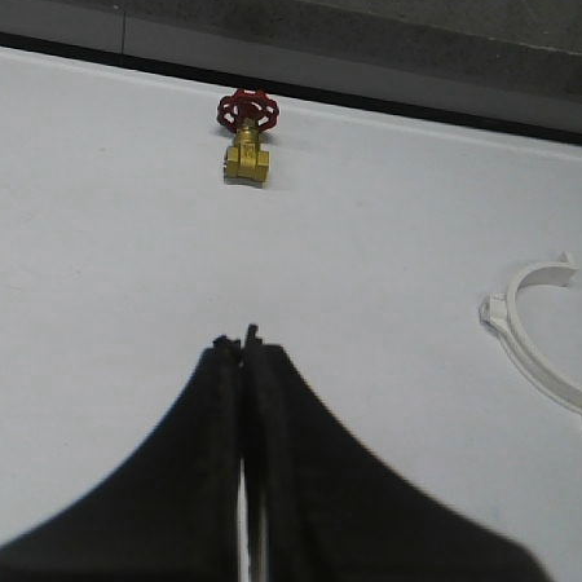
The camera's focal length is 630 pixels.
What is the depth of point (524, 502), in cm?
37.0
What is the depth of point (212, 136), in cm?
53.9
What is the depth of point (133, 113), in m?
0.54
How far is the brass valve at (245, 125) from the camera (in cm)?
51.9
